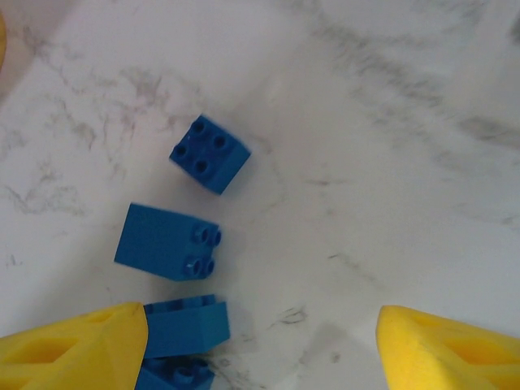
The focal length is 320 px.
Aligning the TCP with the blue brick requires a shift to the left.
